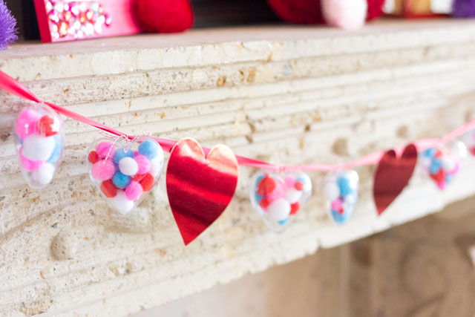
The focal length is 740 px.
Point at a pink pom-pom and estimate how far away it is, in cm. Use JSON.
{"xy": [27, 122], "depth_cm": 60.9}
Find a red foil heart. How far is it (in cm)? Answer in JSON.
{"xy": [199, 185], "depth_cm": 71.2}
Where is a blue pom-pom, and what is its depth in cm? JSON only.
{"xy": [56, 149], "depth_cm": 62.4}
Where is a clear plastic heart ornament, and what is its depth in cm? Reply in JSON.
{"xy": [38, 143], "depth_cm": 61.1}
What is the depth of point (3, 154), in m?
0.66
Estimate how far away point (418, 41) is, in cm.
92.3
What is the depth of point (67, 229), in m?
0.73
